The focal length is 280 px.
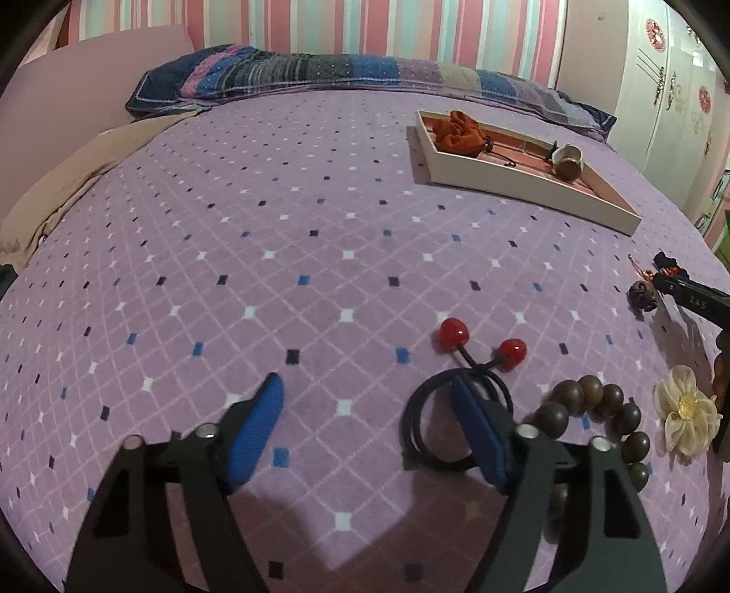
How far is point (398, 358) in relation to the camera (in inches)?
5.27

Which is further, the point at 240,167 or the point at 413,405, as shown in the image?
the point at 240,167

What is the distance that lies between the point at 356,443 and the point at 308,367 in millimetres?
42

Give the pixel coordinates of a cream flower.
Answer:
[684, 409]

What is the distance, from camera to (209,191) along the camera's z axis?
251 mm

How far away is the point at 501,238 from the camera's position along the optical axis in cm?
21.2

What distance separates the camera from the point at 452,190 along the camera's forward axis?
0.265 meters

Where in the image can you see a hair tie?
(454, 335)

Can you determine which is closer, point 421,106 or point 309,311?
point 309,311

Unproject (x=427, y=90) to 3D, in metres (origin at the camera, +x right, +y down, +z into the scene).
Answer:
(0.220, -0.743, 0.779)

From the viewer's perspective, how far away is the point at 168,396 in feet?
0.357

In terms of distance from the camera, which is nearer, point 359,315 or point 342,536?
point 342,536

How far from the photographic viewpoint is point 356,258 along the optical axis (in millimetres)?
182

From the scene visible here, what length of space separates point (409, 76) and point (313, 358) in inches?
41.32

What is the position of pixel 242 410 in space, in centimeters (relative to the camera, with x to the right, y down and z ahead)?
(-4.0, 3.6, 8.1)

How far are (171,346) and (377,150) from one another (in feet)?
1.068

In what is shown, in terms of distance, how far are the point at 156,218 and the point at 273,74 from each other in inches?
35.18

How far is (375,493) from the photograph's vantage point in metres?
0.092

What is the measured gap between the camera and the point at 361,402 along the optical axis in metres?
0.118
